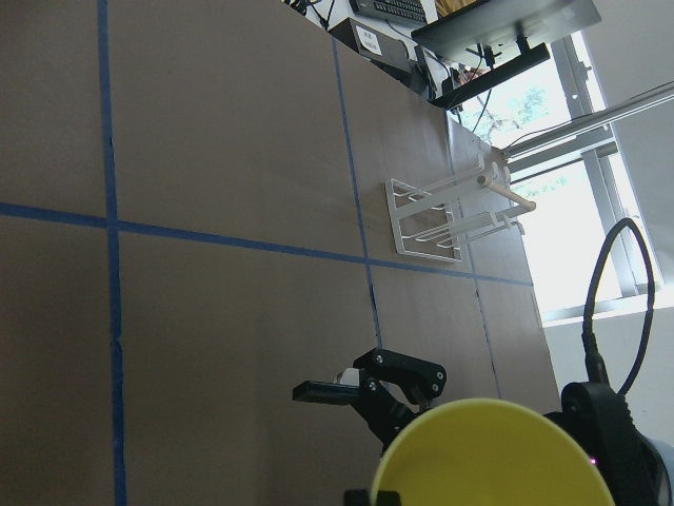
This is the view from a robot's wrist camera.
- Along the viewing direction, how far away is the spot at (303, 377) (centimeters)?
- About 57.7 cm from the camera.
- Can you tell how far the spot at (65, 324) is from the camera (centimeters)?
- Somewhere near 38.5 cm.
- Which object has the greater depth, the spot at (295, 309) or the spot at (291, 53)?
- Looks like the spot at (291, 53).
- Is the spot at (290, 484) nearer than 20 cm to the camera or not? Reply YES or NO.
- NO
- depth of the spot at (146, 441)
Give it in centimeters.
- Close to 41.1 cm.
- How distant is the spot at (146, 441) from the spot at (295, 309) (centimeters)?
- About 23.1 cm, straight-line.
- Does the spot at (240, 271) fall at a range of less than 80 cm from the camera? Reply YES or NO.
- YES
